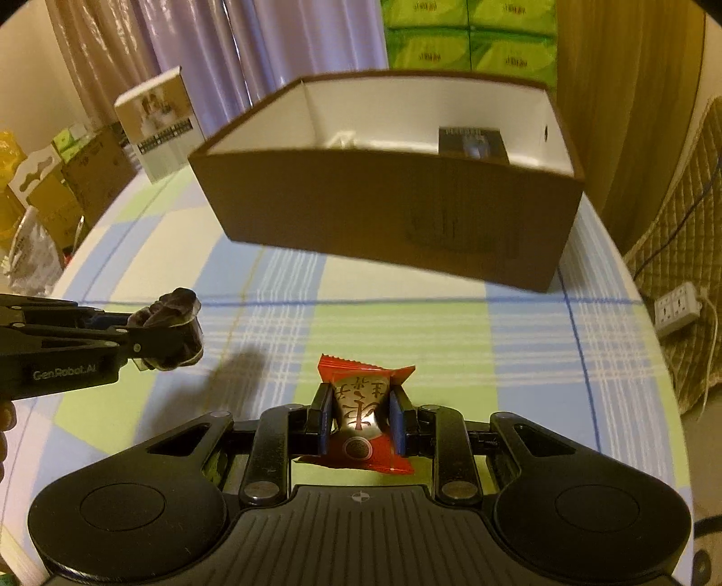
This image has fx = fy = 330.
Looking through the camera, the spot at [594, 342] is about 23 centimeters away.
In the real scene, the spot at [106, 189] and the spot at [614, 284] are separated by 148 centimeters, point to point.
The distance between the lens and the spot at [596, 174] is 59 centimeters.
